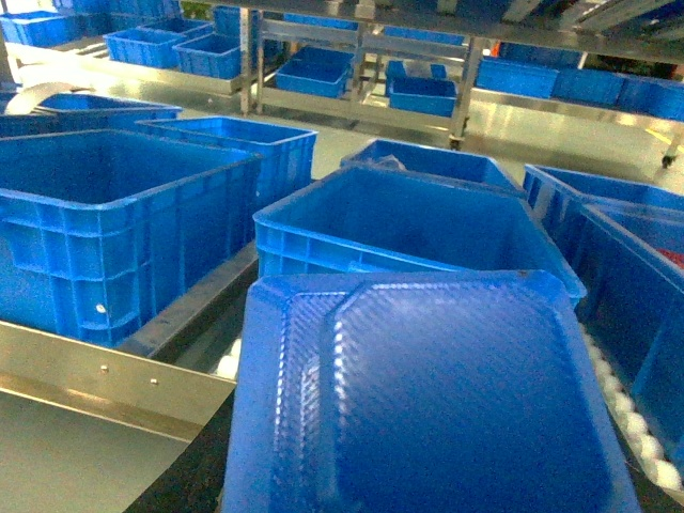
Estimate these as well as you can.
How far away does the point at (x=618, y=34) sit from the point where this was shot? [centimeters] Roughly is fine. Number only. 95
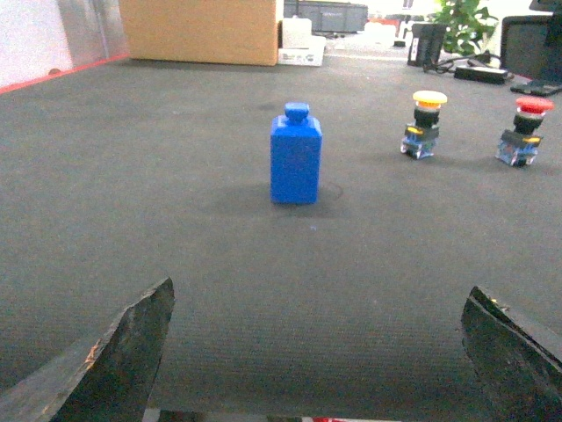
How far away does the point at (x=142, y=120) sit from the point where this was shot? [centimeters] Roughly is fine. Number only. 58
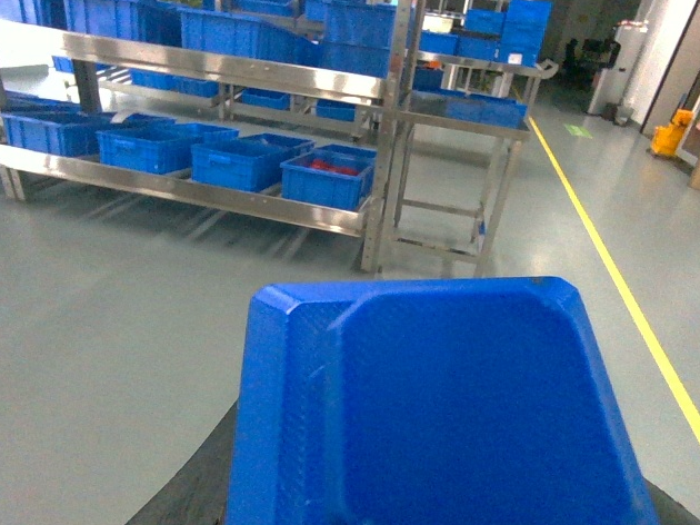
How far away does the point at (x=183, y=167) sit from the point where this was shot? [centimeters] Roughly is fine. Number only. 224
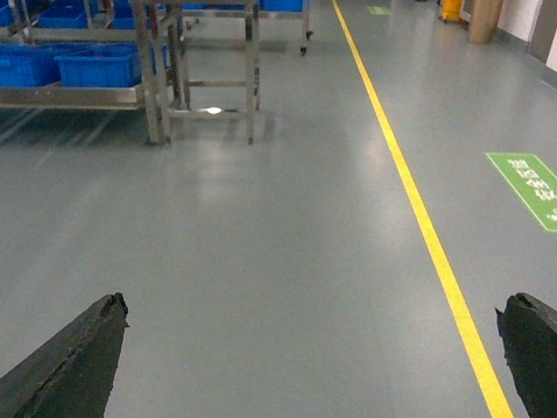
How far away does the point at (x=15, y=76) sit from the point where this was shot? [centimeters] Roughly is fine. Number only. 231
